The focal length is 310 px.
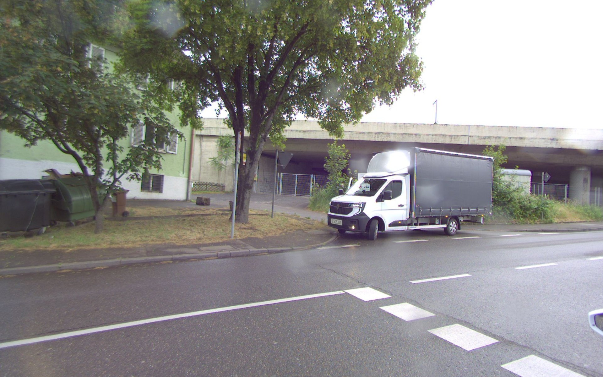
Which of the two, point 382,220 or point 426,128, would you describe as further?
point 426,128

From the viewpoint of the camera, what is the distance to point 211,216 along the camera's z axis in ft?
37.8

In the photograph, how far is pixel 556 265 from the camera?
6.80 meters

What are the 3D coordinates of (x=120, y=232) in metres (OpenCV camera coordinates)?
(-5.31, 1.15, 8.94)

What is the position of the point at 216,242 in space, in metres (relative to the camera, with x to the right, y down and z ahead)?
(-2.41, 1.38, 8.52)

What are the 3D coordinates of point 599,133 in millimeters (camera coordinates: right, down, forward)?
(25959, -4850, 27132)

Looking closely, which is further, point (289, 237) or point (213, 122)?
point (213, 122)

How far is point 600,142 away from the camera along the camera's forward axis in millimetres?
27140

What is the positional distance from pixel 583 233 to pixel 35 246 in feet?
63.8

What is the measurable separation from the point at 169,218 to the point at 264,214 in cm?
387

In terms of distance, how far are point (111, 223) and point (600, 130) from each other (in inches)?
1457

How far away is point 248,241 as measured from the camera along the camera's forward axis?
8.73m

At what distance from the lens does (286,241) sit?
29.2 ft

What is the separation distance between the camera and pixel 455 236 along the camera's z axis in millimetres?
11381

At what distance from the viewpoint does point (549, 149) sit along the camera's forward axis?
2970 cm

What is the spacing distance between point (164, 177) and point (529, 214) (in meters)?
21.2

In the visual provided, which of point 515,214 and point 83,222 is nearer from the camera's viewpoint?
point 83,222

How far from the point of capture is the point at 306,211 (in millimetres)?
17704

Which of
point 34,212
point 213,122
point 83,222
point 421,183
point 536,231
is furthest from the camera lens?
point 213,122

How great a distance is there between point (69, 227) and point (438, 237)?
11605mm

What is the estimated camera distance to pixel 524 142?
28025 millimetres

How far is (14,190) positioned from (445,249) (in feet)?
36.5

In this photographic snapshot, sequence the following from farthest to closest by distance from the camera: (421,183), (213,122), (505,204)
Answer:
(213,122), (505,204), (421,183)
